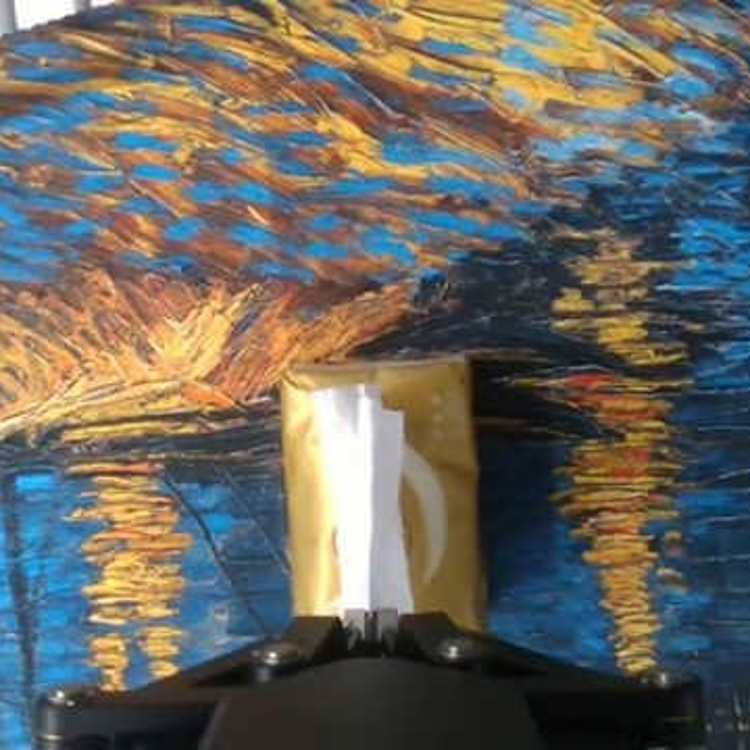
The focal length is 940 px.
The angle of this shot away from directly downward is 4°.
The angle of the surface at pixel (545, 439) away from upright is 90°.
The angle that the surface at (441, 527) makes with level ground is 34°.
